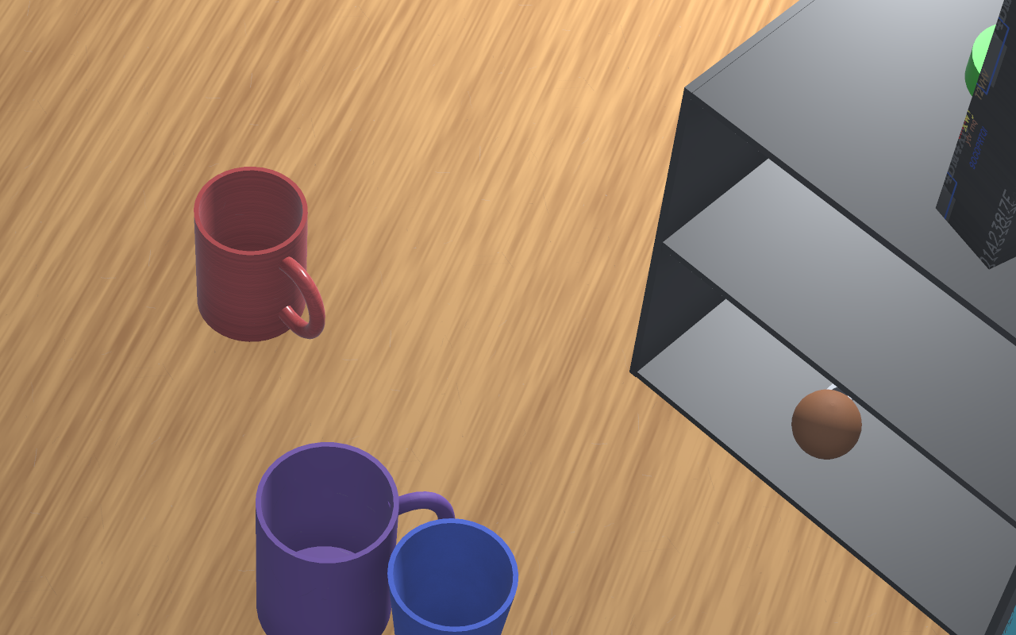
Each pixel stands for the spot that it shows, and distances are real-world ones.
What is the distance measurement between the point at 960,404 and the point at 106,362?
0.524 m

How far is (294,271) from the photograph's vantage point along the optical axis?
5.102 feet

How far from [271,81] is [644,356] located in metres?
0.336

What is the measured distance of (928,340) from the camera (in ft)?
4.870

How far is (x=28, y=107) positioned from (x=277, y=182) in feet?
0.742

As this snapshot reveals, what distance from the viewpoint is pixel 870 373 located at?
57.78 inches

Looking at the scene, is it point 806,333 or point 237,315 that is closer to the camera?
point 806,333

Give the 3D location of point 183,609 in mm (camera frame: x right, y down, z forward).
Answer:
(-189, 170, 1500)

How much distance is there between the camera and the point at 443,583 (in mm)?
1463

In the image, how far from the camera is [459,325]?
64.46 inches

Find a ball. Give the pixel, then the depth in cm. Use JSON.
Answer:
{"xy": [826, 424], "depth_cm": 155.8}

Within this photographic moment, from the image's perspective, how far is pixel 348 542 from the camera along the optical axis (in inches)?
59.85

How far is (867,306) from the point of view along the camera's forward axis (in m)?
1.496

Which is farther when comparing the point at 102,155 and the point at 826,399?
the point at 102,155

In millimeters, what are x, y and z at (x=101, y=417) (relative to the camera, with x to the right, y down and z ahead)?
(-248, 61, 1576)

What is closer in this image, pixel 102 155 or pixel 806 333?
pixel 806 333

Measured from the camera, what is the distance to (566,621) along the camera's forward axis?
4.969 ft

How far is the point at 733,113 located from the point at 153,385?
420mm
